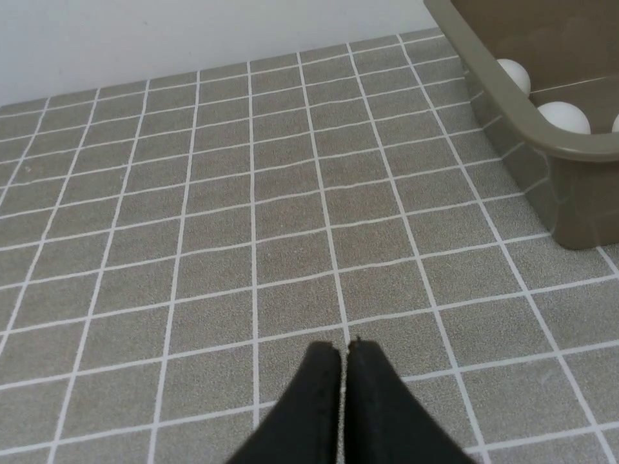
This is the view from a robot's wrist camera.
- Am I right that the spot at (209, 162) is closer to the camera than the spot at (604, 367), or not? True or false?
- False
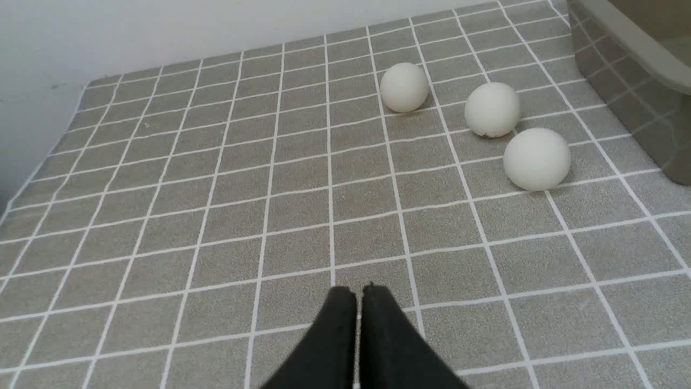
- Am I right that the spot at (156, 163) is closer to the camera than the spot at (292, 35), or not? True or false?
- True
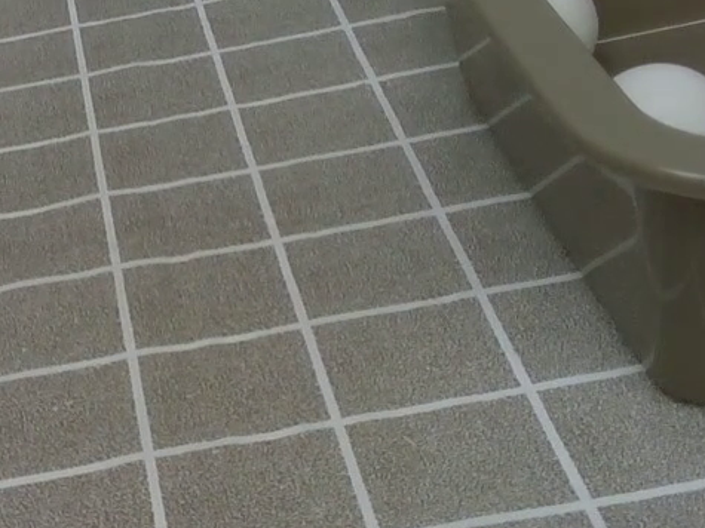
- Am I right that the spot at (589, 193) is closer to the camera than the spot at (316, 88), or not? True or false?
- True
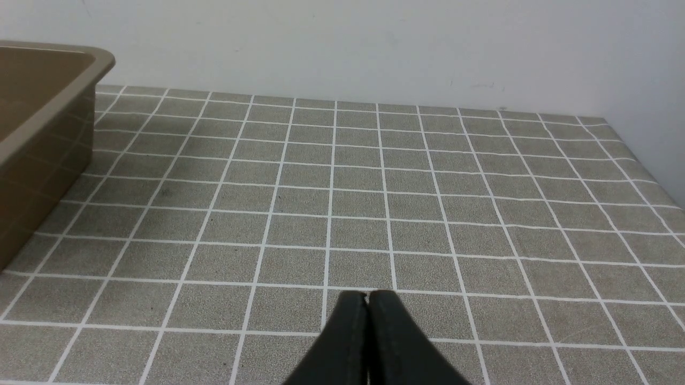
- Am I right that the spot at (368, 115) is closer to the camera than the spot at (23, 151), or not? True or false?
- False
